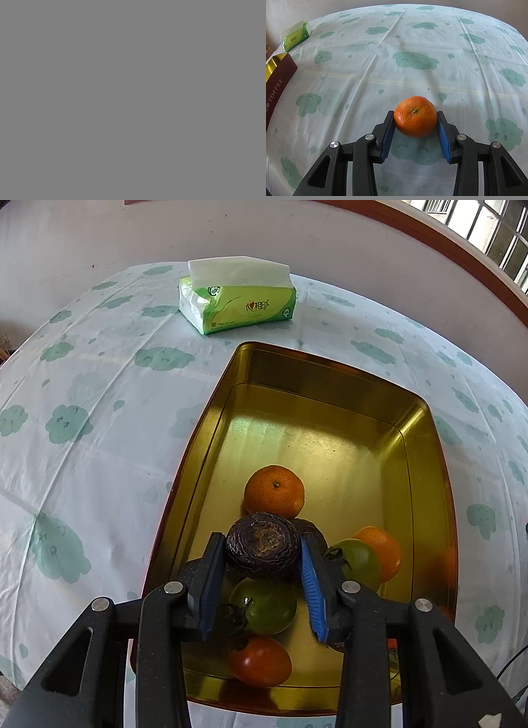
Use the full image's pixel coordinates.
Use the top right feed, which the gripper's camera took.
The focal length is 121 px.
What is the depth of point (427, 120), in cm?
9.7
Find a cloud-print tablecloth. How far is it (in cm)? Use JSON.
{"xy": [414, 38], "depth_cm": 23.3}
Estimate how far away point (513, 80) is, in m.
0.165
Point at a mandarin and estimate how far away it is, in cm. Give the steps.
Pixel: (415, 116)
Edges: (401, 101), (430, 133)
Size in the image = √((430 − 401)² + (133 − 101)²) = 43 px
Real size ≈ 3.8 cm
Depth = focal length × real size ÷ size in the image = 121 × 3.8 ÷ 43 = 10.7 cm
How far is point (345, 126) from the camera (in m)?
0.117
